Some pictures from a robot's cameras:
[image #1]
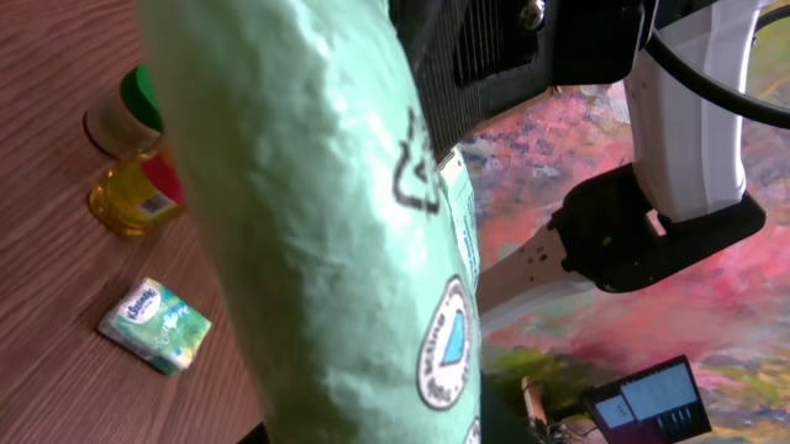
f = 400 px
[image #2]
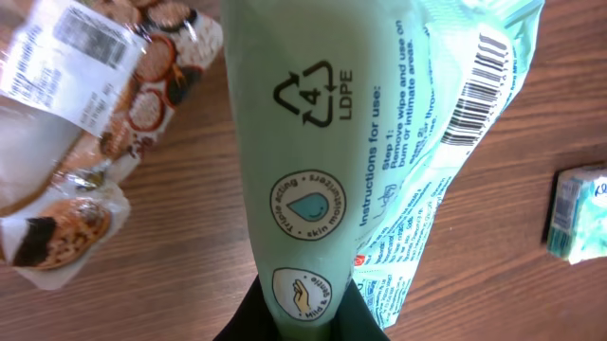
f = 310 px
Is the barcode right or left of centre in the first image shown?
Left

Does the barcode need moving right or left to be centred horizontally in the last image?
Right

